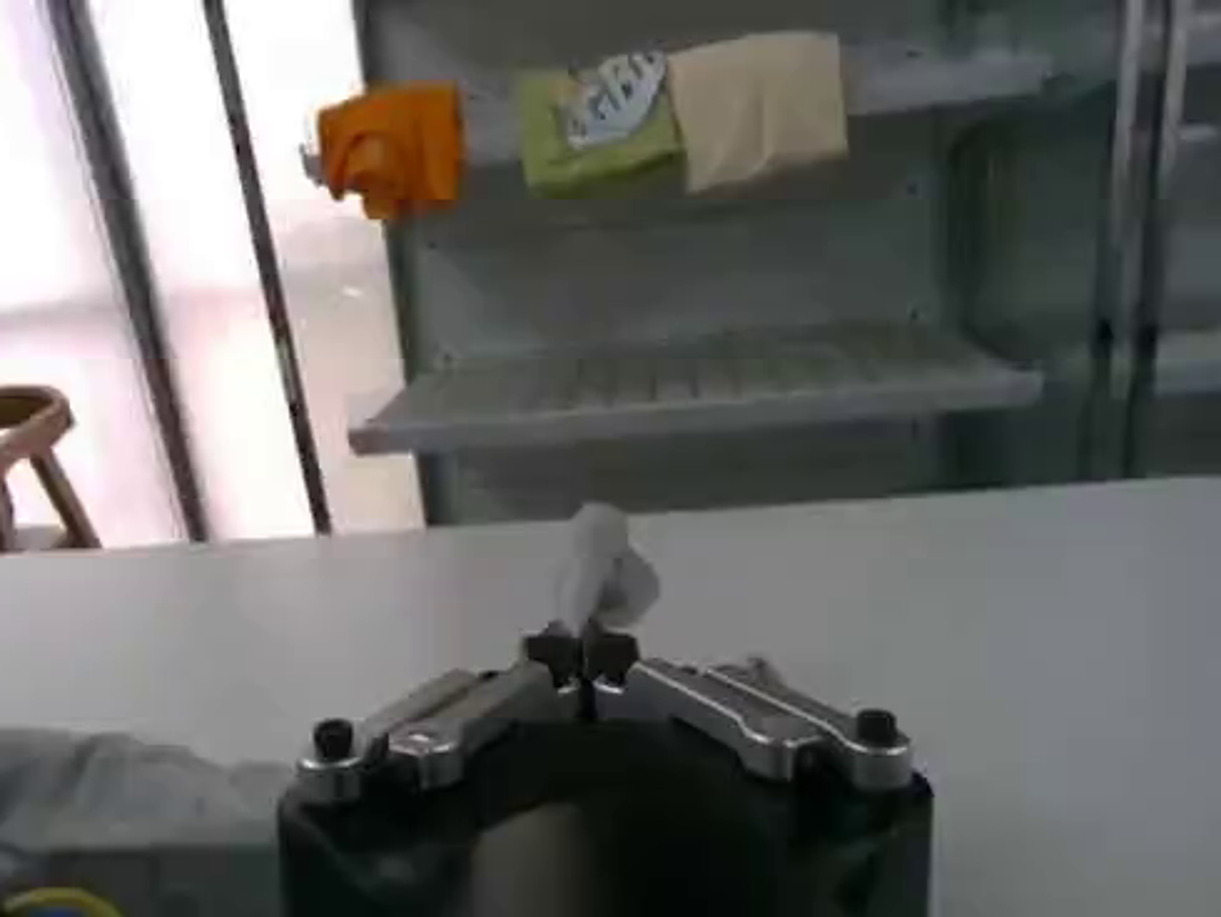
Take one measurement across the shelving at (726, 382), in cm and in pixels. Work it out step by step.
Real size ≈ 86.1 cm
Edges: (387, 408), (1004, 361)
Size in the image = √((1004 − 387)² + (408 − 361)²) = 619 px
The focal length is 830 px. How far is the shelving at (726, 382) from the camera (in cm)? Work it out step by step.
Depth = focal length × real size ÷ size in the image = 830 × 86.1 ÷ 619 = 115.4 cm
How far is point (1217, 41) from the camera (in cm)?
82.7
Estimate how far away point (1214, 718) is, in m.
0.309
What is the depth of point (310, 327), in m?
1.729
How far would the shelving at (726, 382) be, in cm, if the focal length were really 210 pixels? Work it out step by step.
Depth = focal length × real size ÷ size in the image = 210 × 86.1 ÷ 619 = 29.2 cm
